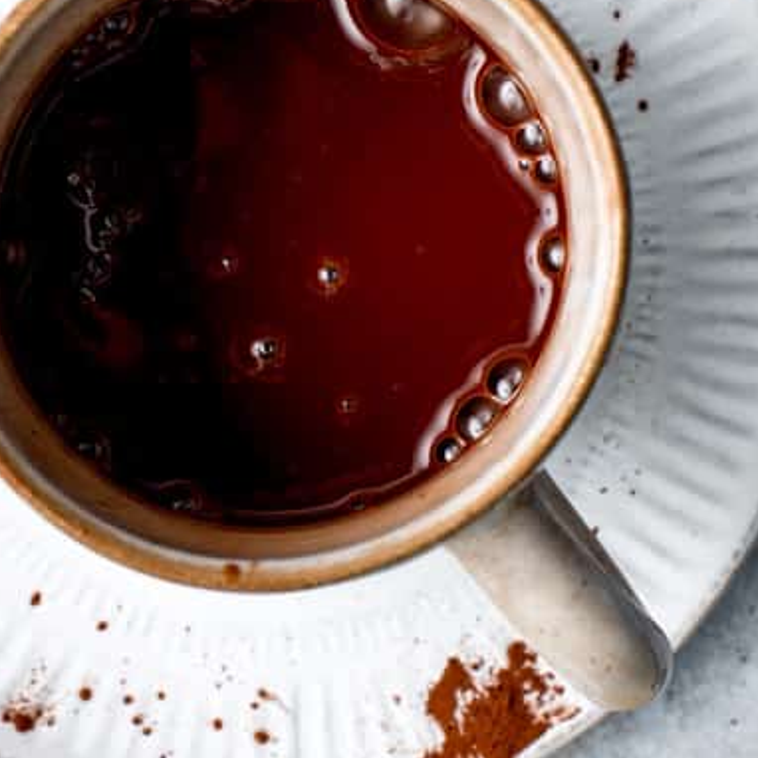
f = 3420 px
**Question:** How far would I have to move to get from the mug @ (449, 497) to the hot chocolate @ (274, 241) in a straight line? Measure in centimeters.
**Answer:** Approximately 5 cm

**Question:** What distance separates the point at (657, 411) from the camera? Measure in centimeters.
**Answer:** Approximately 51 cm

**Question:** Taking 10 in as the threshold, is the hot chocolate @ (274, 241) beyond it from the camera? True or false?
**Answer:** True

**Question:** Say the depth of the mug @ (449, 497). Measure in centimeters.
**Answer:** Approximately 45 cm

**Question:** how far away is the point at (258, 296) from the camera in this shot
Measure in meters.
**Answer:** Approximately 0.48 m

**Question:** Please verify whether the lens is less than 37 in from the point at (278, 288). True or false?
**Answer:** True

